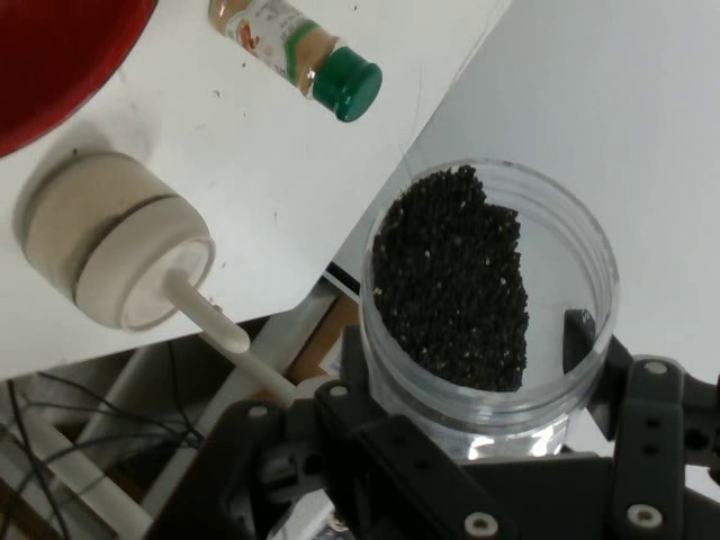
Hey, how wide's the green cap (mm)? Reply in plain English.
The green cap is roughly 35 mm across.
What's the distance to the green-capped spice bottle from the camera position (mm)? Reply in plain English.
The range from the camera to the green-capped spice bottle is 367 mm.
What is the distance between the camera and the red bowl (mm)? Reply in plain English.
The red bowl sits 258 mm from the camera.
